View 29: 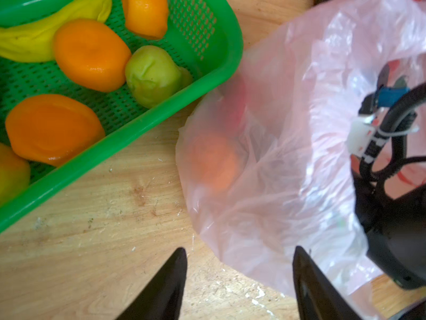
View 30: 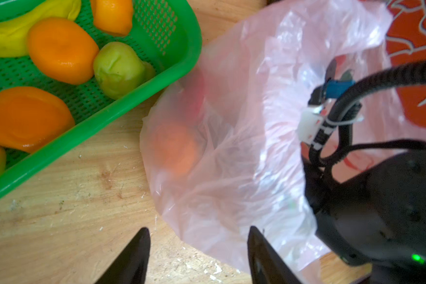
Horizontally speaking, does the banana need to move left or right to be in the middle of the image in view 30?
Right.

